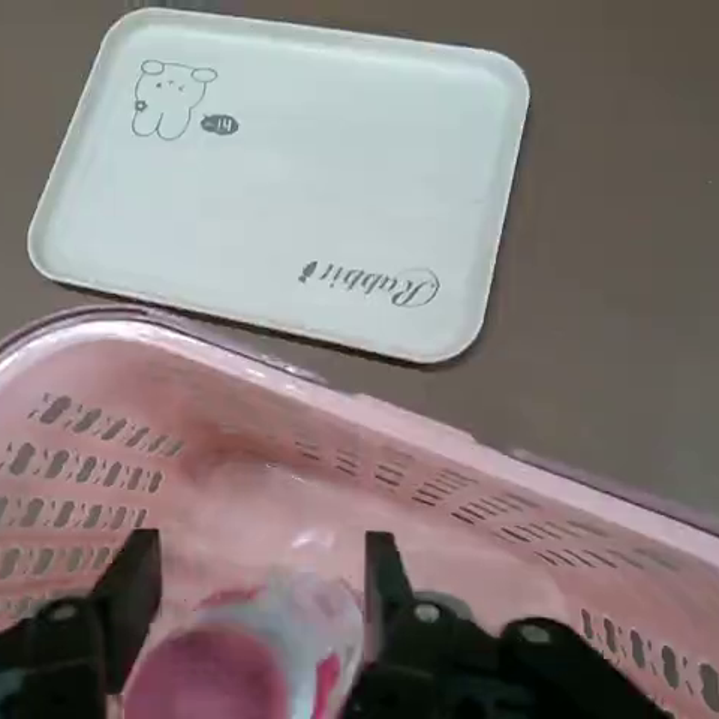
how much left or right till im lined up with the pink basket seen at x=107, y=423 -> 7.6 cm left
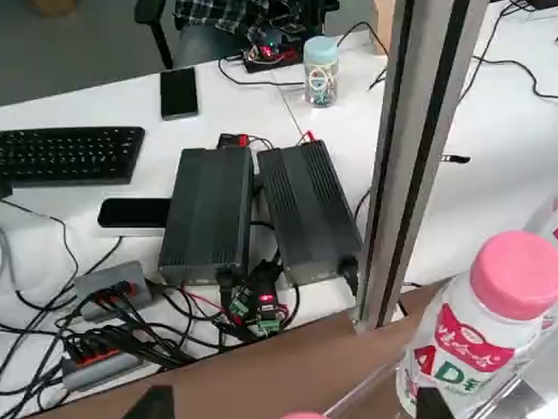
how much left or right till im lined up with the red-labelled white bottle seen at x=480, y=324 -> 8.7 cm right
